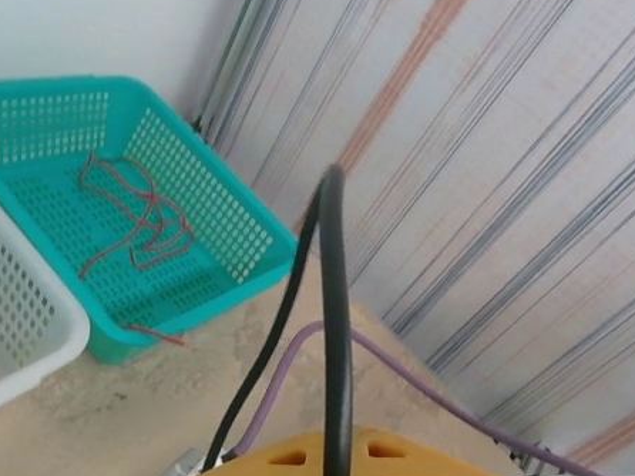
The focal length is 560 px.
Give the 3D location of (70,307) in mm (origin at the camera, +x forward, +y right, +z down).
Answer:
(457, -203, 57)

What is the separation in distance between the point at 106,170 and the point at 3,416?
1.172 ft

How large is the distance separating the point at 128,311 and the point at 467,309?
455 millimetres

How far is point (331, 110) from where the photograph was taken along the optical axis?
32.40 inches

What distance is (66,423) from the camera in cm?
49.6

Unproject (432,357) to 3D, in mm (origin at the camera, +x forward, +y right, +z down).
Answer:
(838, 175, 181)

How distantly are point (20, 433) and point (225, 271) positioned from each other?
29.7cm

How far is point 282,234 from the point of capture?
655mm

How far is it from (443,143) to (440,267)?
0.575 feet

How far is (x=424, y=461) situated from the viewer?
0.076 m

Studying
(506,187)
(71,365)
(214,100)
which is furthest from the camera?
(214,100)

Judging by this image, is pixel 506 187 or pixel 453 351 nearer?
pixel 506 187

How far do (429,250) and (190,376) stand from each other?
0.382m

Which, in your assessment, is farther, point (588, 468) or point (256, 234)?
point (588, 468)

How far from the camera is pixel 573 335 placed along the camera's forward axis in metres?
0.706

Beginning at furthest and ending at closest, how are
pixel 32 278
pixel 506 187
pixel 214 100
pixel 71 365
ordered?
pixel 214 100 > pixel 506 187 > pixel 71 365 > pixel 32 278

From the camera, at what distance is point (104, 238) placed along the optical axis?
0.659m

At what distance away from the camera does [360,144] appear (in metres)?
0.810

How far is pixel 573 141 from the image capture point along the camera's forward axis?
0.646m

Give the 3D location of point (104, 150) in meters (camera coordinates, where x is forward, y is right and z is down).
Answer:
(0.752, -0.286, -0.117)

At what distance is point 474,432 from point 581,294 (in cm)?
22.8

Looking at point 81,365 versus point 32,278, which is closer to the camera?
point 32,278

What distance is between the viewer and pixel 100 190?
70.6 cm
